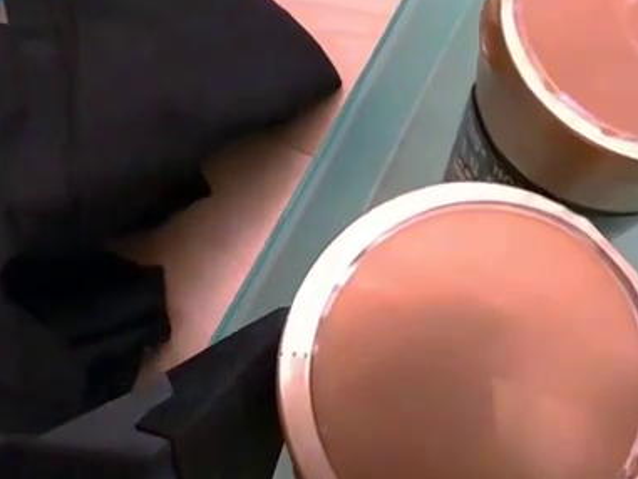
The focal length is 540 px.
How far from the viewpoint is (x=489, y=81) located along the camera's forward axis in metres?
0.100

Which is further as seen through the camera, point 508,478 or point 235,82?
point 235,82

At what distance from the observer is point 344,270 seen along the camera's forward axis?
7.8cm

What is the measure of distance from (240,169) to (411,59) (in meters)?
0.081

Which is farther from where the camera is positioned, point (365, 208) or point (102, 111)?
point (365, 208)

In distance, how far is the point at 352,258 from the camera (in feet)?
0.258

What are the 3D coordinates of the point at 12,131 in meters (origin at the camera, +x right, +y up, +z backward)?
(-0.086, 0.031, -0.167)

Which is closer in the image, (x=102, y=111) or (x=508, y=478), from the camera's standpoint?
(x=508, y=478)

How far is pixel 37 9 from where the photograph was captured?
18.0 centimetres

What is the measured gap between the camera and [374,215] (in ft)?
0.265

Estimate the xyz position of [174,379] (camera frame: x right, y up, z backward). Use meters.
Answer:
(-0.019, -0.019, -0.076)

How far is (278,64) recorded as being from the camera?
183 mm

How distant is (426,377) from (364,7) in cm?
18.9

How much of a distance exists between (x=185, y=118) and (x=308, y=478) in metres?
0.117

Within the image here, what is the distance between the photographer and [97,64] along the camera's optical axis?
15.6cm

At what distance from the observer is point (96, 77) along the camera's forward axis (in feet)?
0.508

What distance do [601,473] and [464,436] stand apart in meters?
0.018
